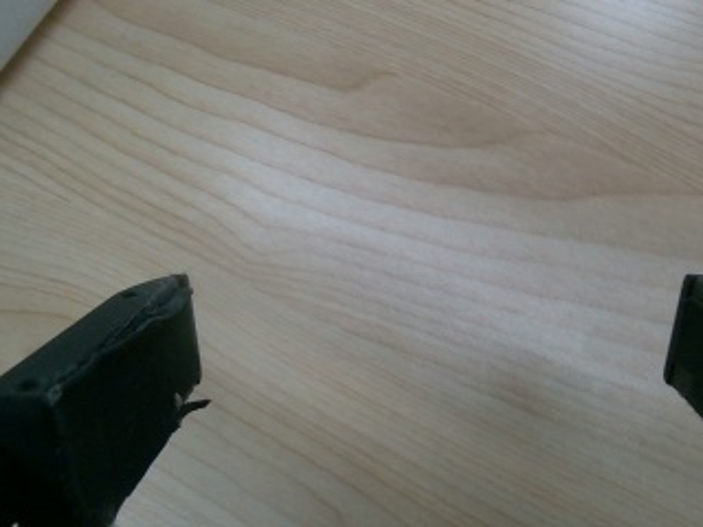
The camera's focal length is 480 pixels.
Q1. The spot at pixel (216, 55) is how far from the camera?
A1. 6.6 in.

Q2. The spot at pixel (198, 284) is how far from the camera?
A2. 5.8 in.

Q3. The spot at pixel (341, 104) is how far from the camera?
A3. 6.3 in.

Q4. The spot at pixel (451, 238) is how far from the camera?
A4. 5.7 in.

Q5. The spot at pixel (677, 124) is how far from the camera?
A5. 5.8 in.

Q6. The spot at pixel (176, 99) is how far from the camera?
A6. 6.5 in.

